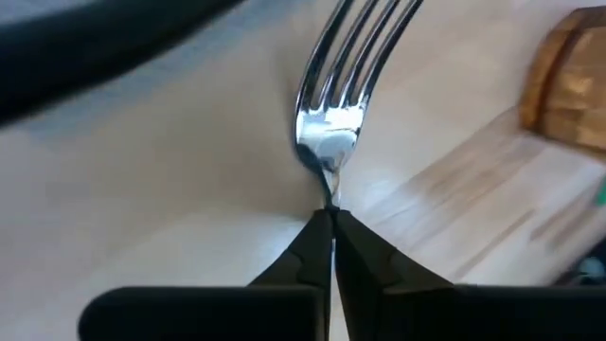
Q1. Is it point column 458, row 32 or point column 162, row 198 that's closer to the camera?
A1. Point column 162, row 198

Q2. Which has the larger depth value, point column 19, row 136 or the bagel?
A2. I can't see the bagel here.

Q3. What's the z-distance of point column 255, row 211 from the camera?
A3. ~105 millimeters

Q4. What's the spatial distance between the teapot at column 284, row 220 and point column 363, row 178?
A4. I can't tell, because I don't see any teapot.

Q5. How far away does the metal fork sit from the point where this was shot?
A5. ~104 millimeters

